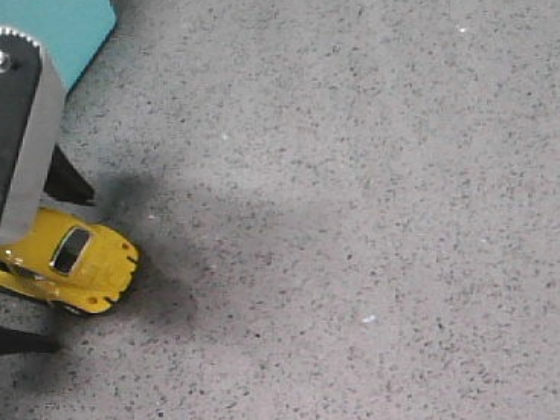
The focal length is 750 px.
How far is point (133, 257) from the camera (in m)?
0.392
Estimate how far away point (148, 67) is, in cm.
48.1
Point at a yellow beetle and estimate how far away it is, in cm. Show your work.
Location: (72, 264)
Edge pixels: (33, 299), (58, 210)
Apparent size = sqrt((58 - 33)^2 + (299 - 210)^2) = 92 px
Physical size: about 4.8 cm
Depth = focal length * physical size / apparent size = 750 * 4.8 / 92 = 39.1 cm
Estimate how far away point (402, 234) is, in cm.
37.3
